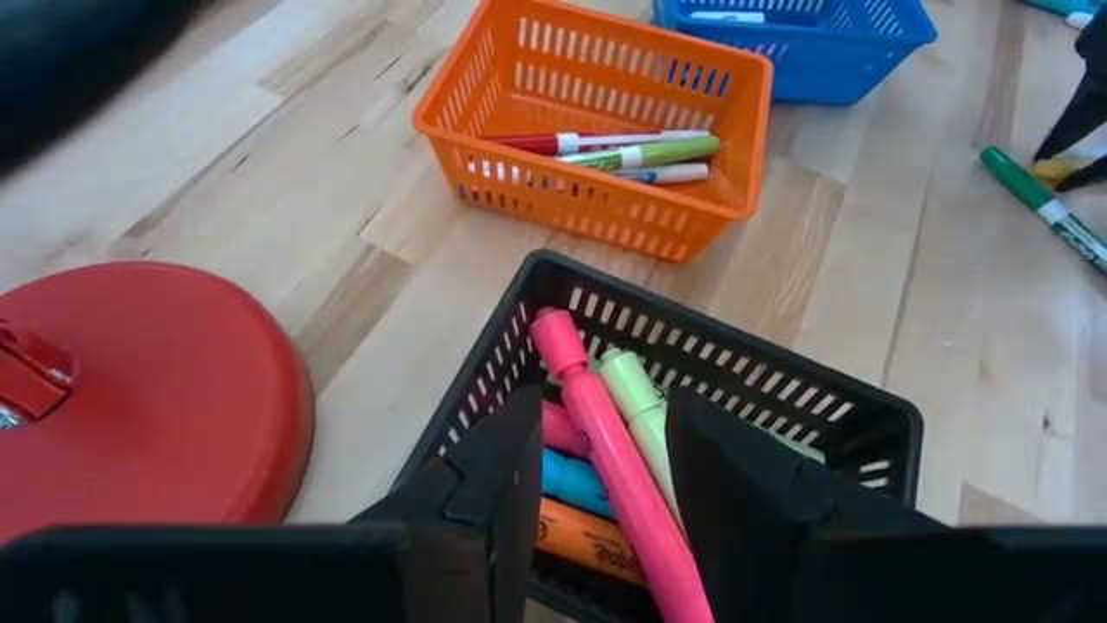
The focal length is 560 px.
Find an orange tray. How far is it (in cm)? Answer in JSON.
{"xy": [559, 68], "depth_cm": 31.5}
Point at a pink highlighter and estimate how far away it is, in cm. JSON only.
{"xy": [647, 525], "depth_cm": 18.7}
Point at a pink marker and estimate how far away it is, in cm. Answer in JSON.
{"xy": [559, 431], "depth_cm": 21.8}
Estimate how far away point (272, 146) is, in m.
0.30
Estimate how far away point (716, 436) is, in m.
0.08
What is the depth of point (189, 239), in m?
0.27
